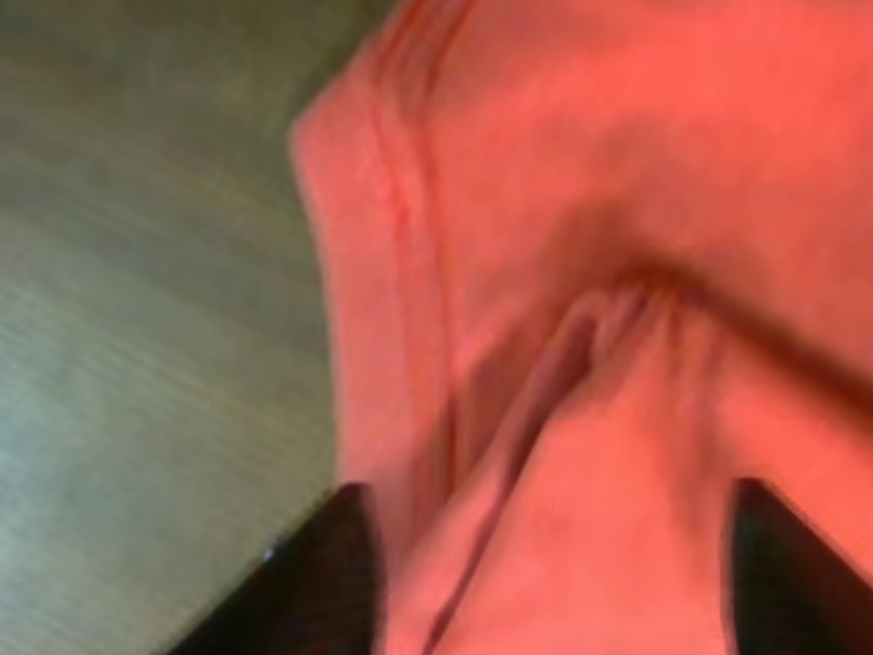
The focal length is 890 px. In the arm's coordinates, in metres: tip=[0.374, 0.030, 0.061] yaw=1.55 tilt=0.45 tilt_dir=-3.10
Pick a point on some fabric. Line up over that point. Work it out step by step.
Fabric: at (863, 162)
Where the gripper would land: (566, 401)
Error right in the picture ≈ 0.053 m
Error up in the picture ≈ 0.044 m
Picture right, in the arm's axes = (cos(yaw), sin(yaw)) = (cos(1.55), sin(1.55)) = (0.021, 1.000)
Picture up, in the arm's axes = (-sin(yaw), cos(yaw)) = (-1.000, 0.021)
Move = error right · picture right + error up · picture up = 0.053 · (0.021, 1.000) + 0.044 · (-1.000, 0.021) = (-0.043, 0.054) m
Goal = tip + move = (0.374, 0.030) + (-0.043, 0.054) = (0.331, 0.084) m
Length of the move = √((-0.043)² + 0.054²) = 0.069 m
Lined up before moving (within 0.02 m)? 0.069 ≥ 0.02, so no
